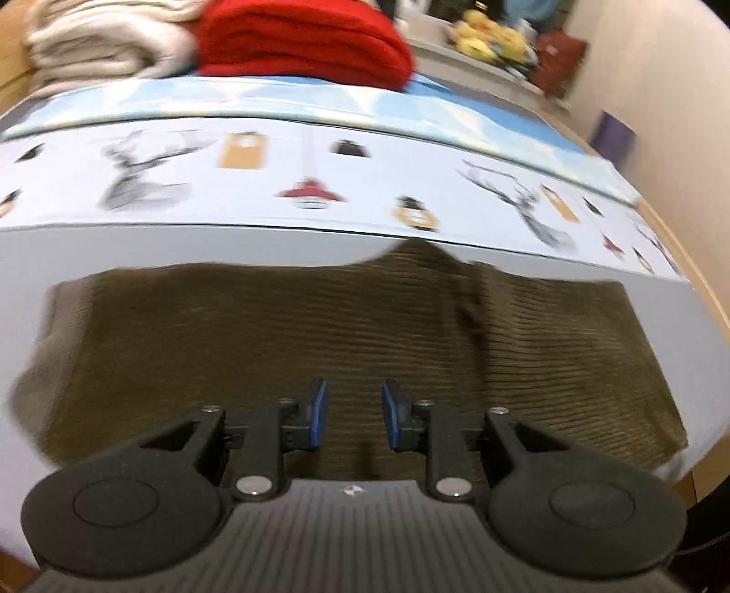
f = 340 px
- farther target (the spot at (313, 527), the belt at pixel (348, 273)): belt not found
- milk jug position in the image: no milk jug in view
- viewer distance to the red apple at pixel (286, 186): red apple not visible
